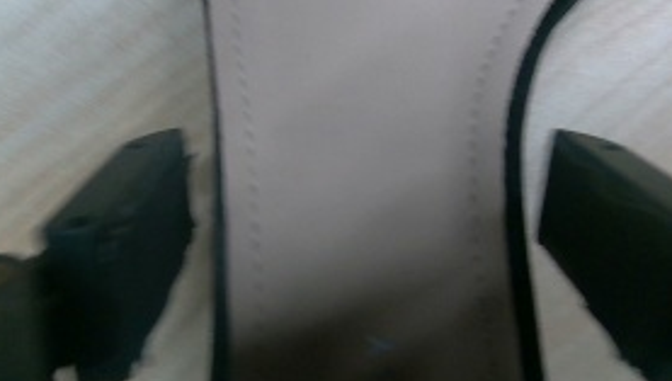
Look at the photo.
**depth of the point at [583, 282]
Give it in cm.**
It's 8.8 cm away.

**depth of the point at [549, 98]
Give it in cm.**
It's 11.6 cm away.

**depth of the point at [306, 37]
Give it in cm.**
It's 9.3 cm away.

**depth of the point at [32, 6]
Give it in cm.**
It's 10.3 cm away.

**depth of the point at [151, 47]
Give it in cm.**
It's 10.7 cm away.

**depth of the point at [360, 343]
Give it in cm.**
It's 10.0 cm away.

**Estimate the distance from the camera to the point at [469, 229]. Give it in cm.**
Roughly 9.9 cm.

**Distance between the point at [306, 37] and the point at [151, 47] please
Give it in cm.**
Around 3.6 cm.

